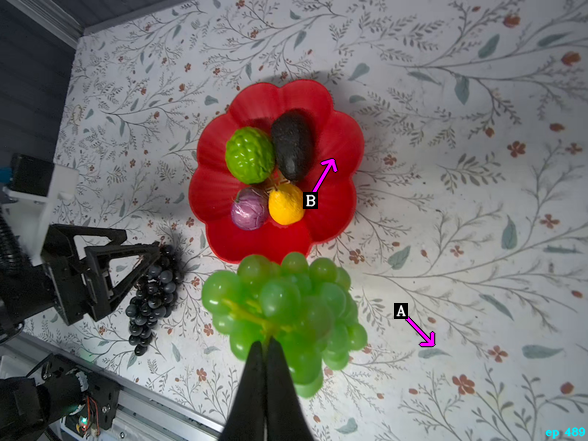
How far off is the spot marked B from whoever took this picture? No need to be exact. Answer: about 348 mm
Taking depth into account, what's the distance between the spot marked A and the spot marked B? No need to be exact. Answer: about 239 mm
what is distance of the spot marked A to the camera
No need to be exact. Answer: about 302 mm
